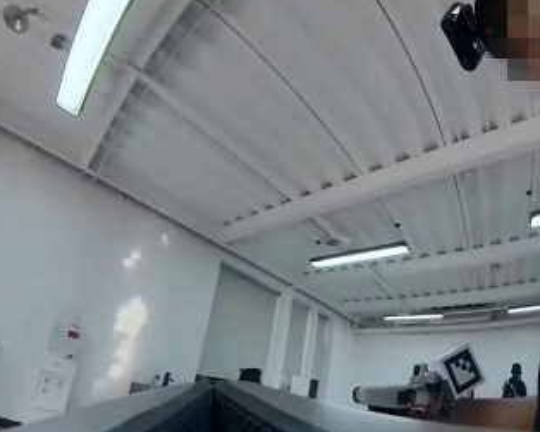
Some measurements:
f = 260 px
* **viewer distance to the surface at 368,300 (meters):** 5.51
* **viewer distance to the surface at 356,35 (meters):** 1.42
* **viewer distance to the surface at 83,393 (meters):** 1.76
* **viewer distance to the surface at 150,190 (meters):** 2.91
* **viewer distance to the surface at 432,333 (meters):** 5.27
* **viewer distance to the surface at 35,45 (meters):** 1.35
